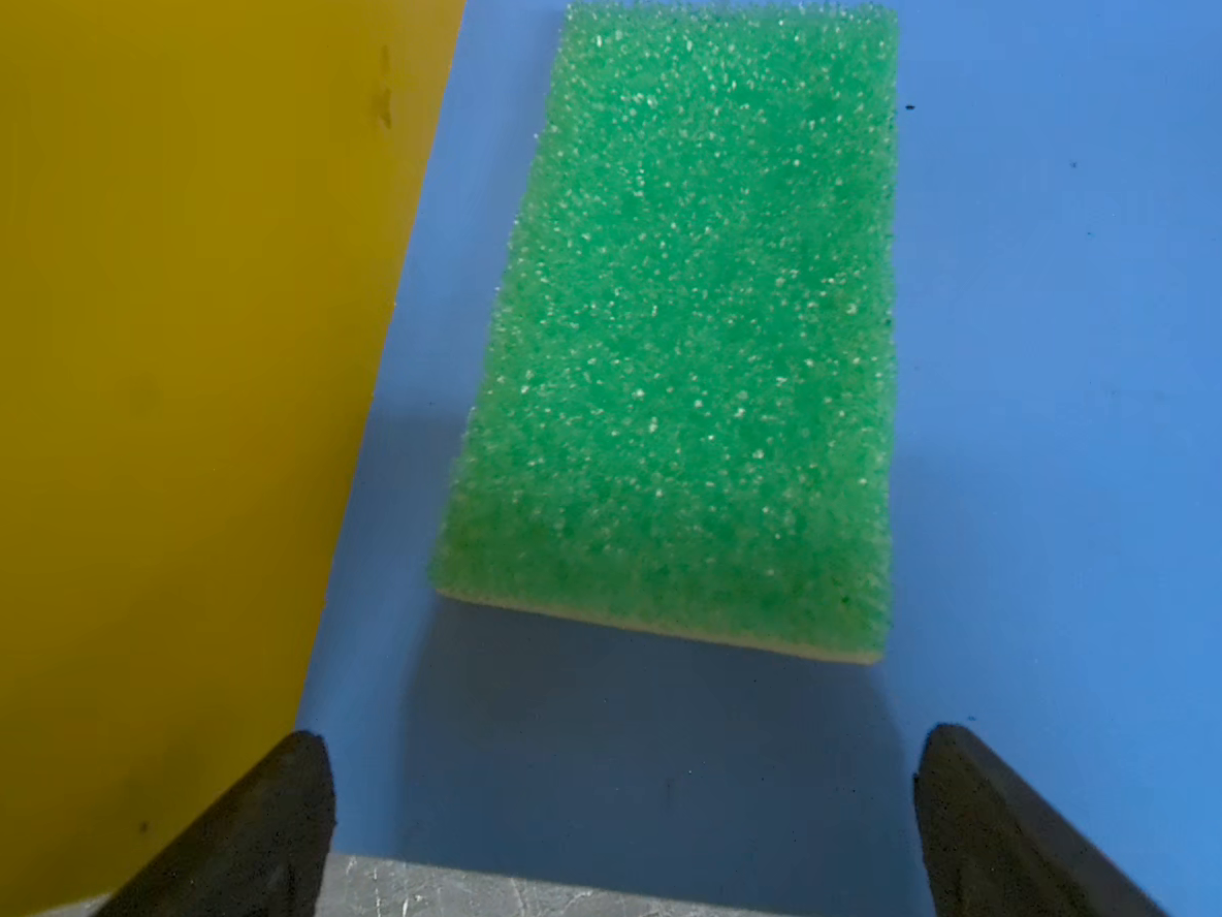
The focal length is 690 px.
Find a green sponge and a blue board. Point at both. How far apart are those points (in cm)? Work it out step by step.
Green sponge: pixel (675, 334), depth ≈ 11.3 cm
Blue board: pixel (1189, 334), depth ≈ 12.5 cm
Difference in the image plane ≈ 9.4 cm
Depth difference = 12.5 - 11.3 = 1.2 cm
Straight-line distance = sqrt(difference in the image plane^2 + depth difference^2) = sqrt(9.4^2 + 1.2^2) = 9.5 cm
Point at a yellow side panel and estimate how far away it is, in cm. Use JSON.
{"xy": [9, 279], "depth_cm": 6.9}
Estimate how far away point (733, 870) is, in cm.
10.2
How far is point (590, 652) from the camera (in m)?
0.116
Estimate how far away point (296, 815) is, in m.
0.087
